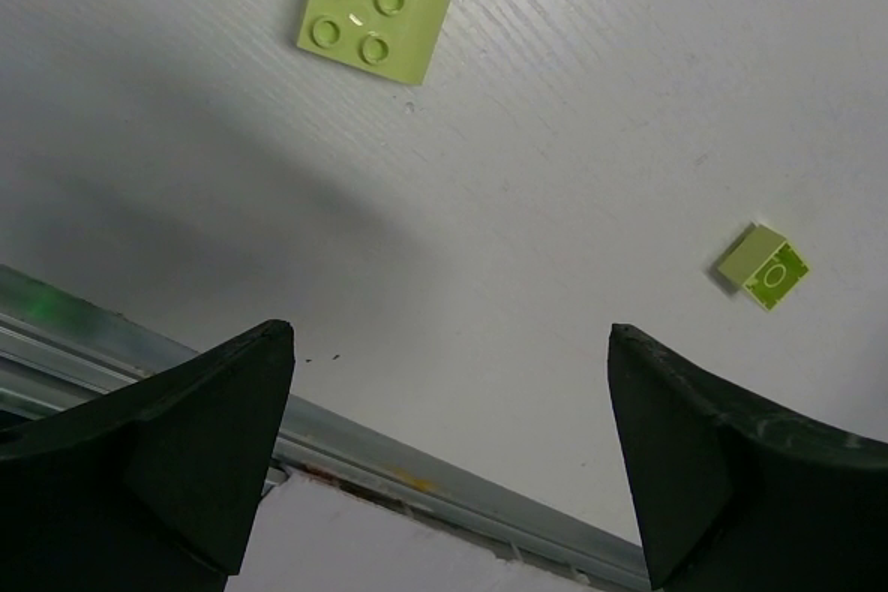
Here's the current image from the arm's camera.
Is the flat lime plate seen at (374, 12) within a radius of 0.08m around the gripper fingertips?
nope

Project the fingertip-to-small lime block seen at (764, 269) vector onto the approach axis: how long is it? Use a full sentence.
The axial distance from the jaws to the small lime block seen at (764, 269) is 0.108m.

To center the gripper on the small lime block seen at (764, 269), go left or right? Use a full sentence.
Compared with the jaws, the small lime block seen at (764, 269) is off to the right.

